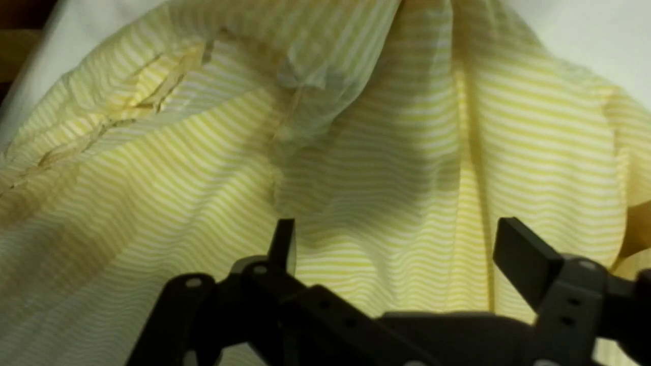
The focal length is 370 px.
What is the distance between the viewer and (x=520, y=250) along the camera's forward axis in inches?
5.52

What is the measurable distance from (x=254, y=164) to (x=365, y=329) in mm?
249

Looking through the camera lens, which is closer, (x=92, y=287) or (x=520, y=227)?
(x=520, y=227)

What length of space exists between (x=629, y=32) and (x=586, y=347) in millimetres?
347

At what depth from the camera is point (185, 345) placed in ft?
0.28

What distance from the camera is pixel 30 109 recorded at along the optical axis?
304 mm

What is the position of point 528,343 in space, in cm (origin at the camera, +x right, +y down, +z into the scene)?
(4.1, 3.2, 7.6)

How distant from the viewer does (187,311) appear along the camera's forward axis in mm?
95

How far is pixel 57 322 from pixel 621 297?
0.40 metres

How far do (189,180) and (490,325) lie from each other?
0.909 ft

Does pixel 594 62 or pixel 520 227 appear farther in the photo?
pixel 594 62

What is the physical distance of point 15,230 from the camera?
322mm

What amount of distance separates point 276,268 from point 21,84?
1.022ft

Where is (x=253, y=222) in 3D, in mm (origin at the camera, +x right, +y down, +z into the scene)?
(-66, 33, 330)

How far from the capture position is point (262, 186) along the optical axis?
1.052ft

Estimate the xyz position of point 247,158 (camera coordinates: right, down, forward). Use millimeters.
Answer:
(-67, -22, 314)

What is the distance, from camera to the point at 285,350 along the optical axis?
0.10m

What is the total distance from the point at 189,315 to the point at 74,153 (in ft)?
0.87

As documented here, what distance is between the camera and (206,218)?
1.097 ft

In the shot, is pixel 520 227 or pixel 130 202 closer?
pixel 520 227

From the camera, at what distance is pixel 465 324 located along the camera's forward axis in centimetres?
9.3
